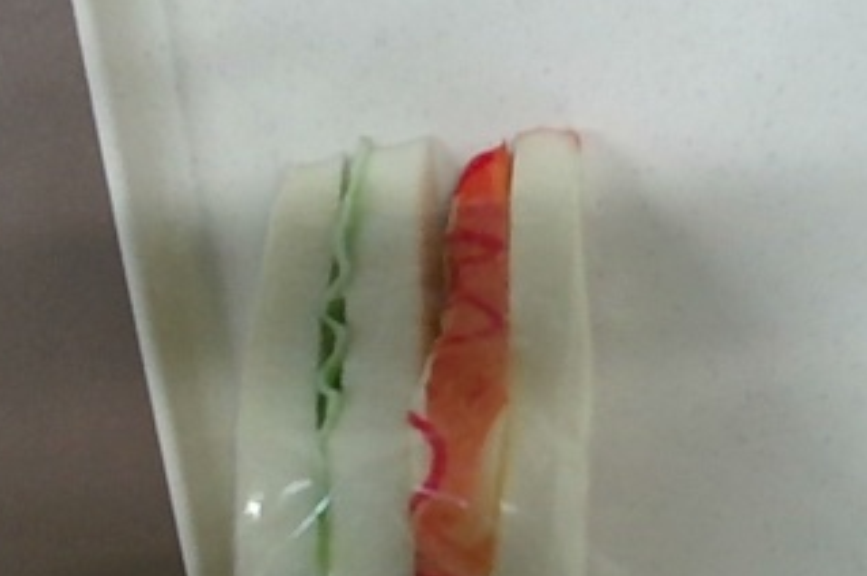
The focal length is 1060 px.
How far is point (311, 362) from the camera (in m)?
0.14
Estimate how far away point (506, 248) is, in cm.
15.2
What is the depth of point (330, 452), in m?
0.13
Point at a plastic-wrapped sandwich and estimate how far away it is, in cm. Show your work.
Pixel: (411, 427)
Edges: (237, 540), (582, 540)
Apparent span = 582 - 237 = 345 px
True span ≈ 4.3 cm
Distance from the camera = focal length × true span / apparent span = 1060 × 4.3 / 345 = 13.2 cm
